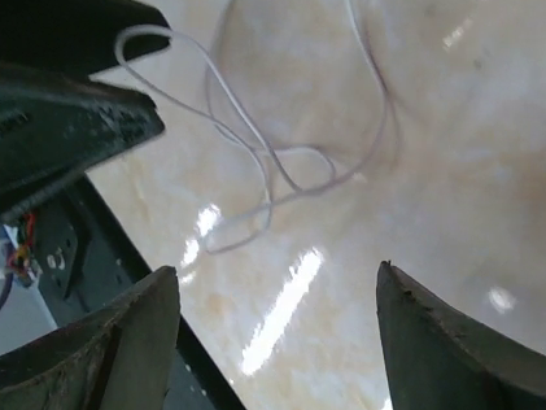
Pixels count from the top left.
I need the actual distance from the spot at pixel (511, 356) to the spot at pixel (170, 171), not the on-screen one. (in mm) It comes to 212 mm.
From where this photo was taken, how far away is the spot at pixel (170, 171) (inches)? That's 10.6 in.
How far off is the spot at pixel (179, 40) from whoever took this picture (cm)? Maybe 24.6 cm.
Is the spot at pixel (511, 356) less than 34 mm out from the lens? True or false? False.
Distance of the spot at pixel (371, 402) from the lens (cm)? It's roughly 19.3 cm from the lens.
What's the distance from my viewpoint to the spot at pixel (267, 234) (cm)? It's about 22.1 cm away.
